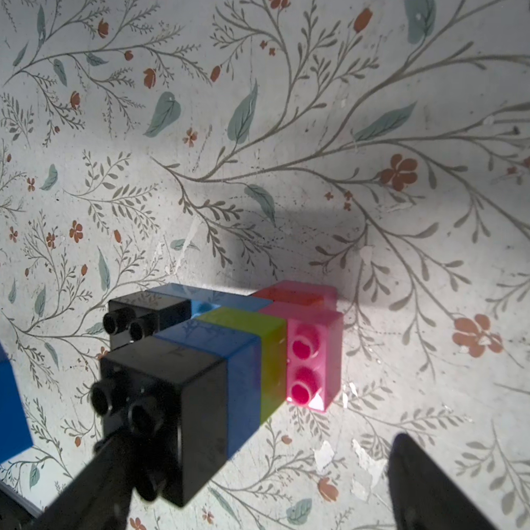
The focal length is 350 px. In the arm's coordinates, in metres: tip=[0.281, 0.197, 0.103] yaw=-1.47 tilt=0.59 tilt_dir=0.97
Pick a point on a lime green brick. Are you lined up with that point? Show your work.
Lime green brick: pixel (262, 326)
Spot straight below the gripper: (318, 389)
Error right in the picture ≈ -0.016 m
Error up in the picture ≈ 0.023 m
Picture right, in the arm's axes = (cos(yaw), sin(yaw)) = (cos(-1.47), sin(-1.47)) = (0.101, -0.995)
Picture up, in the arm's axes = (-sin(yaw), cos(yaw)) = (0.995, 0.101)
Move = error right × picture right + error up × picture up = -0.016 × (0.101, -0.995) + 0.023 × (0.995, 0.101) = (0.021, 0.018) m
Target = tip + move = (0.281, 0.197) + (0.021, 0.018) = (0.302, 0.215) m
Length of the move = √(0.021² + 0.018²) = 0.028 m
Lined up (within 0.02 m)? 0.028 ≥ 0.02, so no
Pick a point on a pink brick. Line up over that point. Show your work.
Pink brick: pixel (311, 323)
Spot straight below the gripper: (318, 389)
Error right in the picture ≈ -0.003 m
Error up in the picture ≈ 0.021 m
Picture right, in the arm's axes = (cos(yaw), sin(yaw)) = (cos(-1.47), sin(-1.47)) = (0.101, -0.995)
Picture up, in the arm's axes = (-sin(yaw), cos(yaw)) = (0.995, 0.101)
Move = error right × picture right + error up × picture up = -0.003 × (0.101, -0.995) + 0.021 × (0.995, 0.101) = (0.021, 0.005) m
Target = tip + move = (0.281, 0.197) + (0.021, 0.005) = (0.302, 0.202) m
Length of the move = √(0.021² + 0.005²) = 0.022 m
Lined up before the move (within 0.02 m)? 0.022 ≥ 0.02, so no
